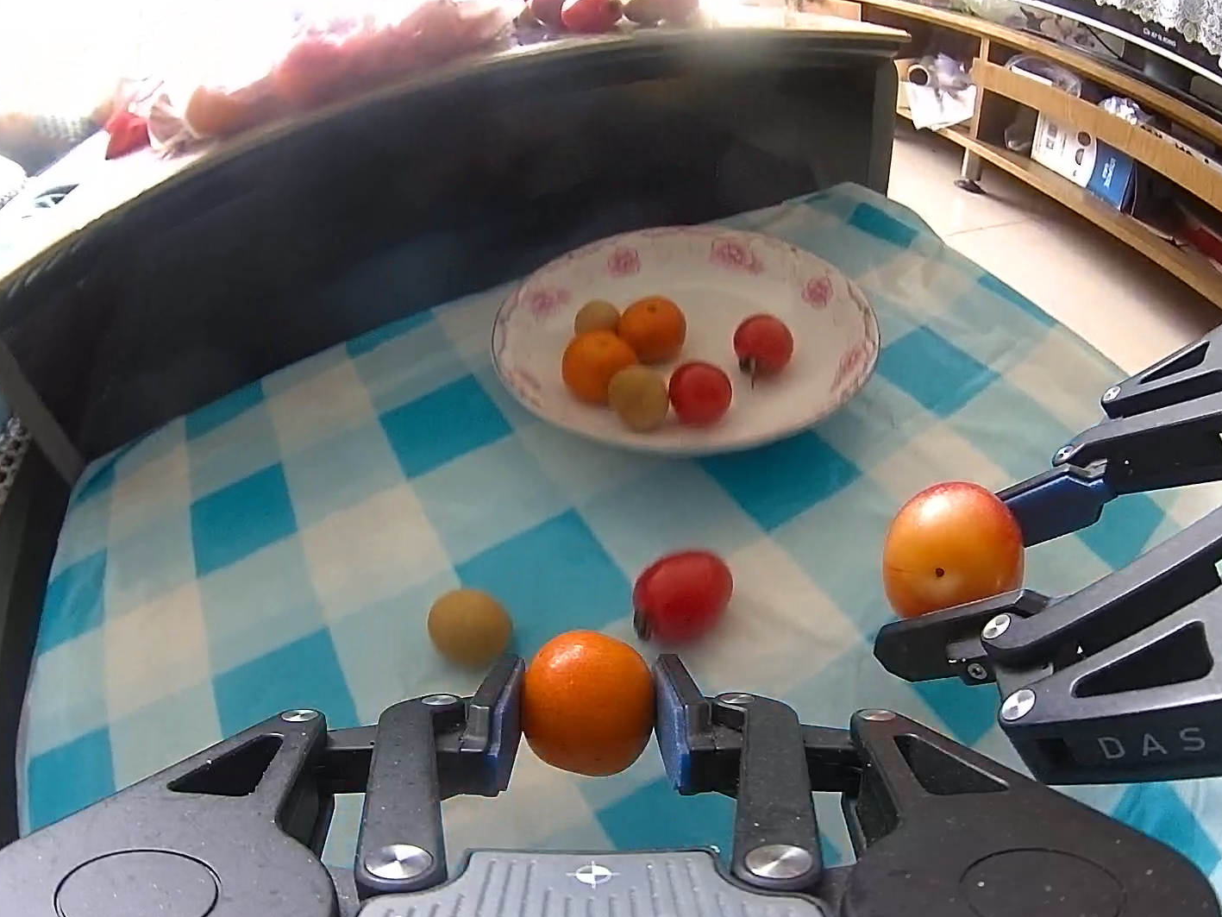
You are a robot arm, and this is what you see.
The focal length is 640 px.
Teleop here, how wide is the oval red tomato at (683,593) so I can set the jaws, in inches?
That'd be about 1.3 in.
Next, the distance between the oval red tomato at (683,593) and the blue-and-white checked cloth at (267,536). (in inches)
Around 7.3 in.
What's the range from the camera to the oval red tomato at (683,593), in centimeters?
The oval red tomato at (683,593) sits about 20.2 cm away.
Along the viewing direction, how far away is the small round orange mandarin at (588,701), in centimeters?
12.7 cm, roughly.
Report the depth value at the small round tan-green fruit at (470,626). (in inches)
The small round tan-green fruit at (470,626) sits about 8.0 in away.
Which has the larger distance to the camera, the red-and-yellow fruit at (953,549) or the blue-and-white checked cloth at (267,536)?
Probably the blue-and-white checked cloth.
